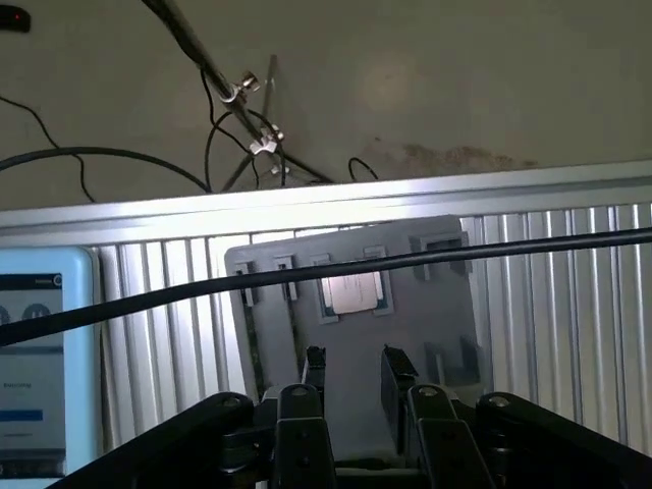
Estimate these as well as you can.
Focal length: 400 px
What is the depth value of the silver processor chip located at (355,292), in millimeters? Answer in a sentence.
In camera coordinates, the silver processor chip located at (355,292) has a depth of 334 millimeters.
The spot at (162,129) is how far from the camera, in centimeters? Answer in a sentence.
The spot at (162,129) has a depth from the camera of 120.3 centimeters.
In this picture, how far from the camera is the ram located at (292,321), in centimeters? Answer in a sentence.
From where the picture was taken, the ram located at (292,321) is about 34.7 centimeters away.
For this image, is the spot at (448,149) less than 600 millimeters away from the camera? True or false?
false
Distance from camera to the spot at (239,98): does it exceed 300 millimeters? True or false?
true
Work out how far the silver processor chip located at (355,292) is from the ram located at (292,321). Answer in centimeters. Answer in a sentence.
In the real scene, the silver processor chip located at (355,292) and the ram located at (292,321) are separated by 6.0 centimeters, point to point.
